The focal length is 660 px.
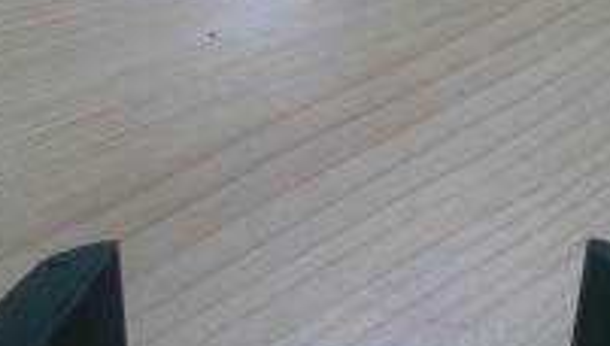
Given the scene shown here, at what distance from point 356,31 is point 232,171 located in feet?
0.225

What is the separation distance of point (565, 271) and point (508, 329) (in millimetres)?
24

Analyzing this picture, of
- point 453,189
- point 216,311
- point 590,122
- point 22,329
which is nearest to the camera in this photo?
point 22,329

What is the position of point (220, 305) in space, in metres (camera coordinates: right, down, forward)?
(-0.020, 0.031, 0.152)

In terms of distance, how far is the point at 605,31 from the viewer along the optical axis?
22.6 cm

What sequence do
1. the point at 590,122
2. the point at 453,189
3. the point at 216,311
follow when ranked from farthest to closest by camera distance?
the point at 590,122 → the point at 453,189 → the point at 216,311

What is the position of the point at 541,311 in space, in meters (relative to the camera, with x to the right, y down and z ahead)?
(0.057, 0.034, 0.159)

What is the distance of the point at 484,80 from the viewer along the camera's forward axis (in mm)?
207

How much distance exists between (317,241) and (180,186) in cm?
3.8

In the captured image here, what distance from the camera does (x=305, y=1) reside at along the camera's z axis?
222 millimetres

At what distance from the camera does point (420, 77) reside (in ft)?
0.672

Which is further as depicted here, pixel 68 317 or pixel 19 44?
pixel 19 44

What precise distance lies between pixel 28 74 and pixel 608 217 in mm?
166

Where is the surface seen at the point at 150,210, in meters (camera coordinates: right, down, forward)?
(-0.039, 0.010, 0.166)

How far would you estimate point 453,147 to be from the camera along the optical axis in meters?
0.189

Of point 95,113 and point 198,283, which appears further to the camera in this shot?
point 95,113

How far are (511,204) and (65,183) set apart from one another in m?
0.118

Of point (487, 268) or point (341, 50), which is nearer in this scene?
point (487, 268)

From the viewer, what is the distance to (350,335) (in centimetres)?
15.0

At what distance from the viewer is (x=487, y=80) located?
0.678 feet

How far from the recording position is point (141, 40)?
0.204 metres

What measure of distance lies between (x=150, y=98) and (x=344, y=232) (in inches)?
2.71

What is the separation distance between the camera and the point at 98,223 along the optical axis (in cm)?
16.3
